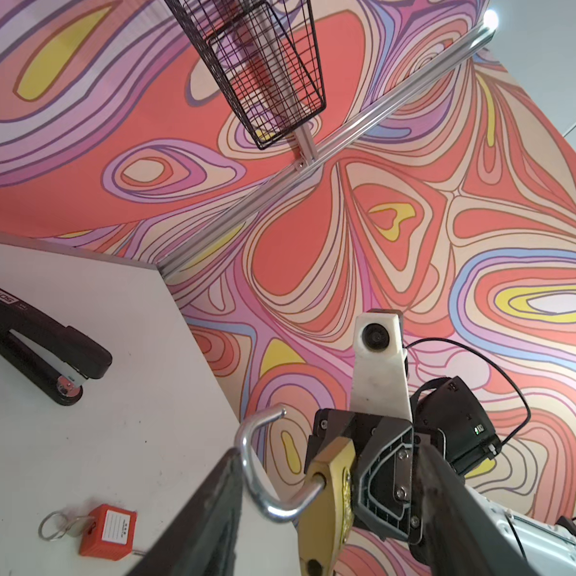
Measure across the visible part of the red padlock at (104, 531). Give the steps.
Physical size ≈ 4.6 cm
Edge pixels: (88, 529), (133, 535)
Size in the image = sqrt((133 - 88)^2 + (535 - 529)^2) = 45 px
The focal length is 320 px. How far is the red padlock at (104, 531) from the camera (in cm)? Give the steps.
Distance = focal length * physical size / size in the image = 320 * 4.6 / 45 = 32.7 cm
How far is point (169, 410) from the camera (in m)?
0.55
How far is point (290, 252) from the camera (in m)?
0.79
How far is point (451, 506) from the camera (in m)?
0.07
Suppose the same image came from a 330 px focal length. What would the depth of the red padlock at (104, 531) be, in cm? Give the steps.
Distance = focal length * physical size / size in the image = 330 * 4.6 / 45 = 33.7 cm
